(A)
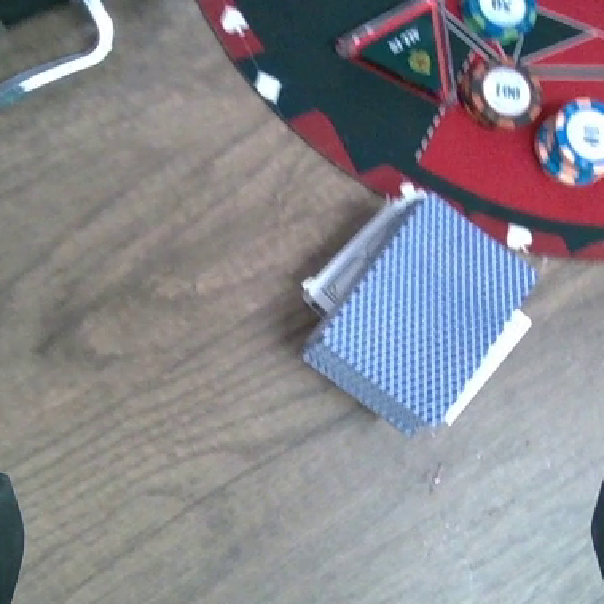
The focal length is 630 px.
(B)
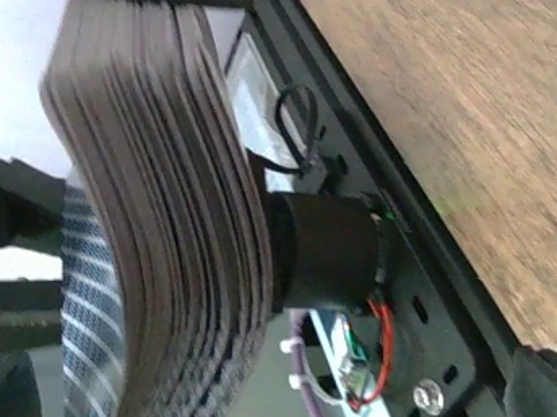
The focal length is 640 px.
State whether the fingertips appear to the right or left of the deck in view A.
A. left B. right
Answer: A
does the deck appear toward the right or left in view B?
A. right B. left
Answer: B
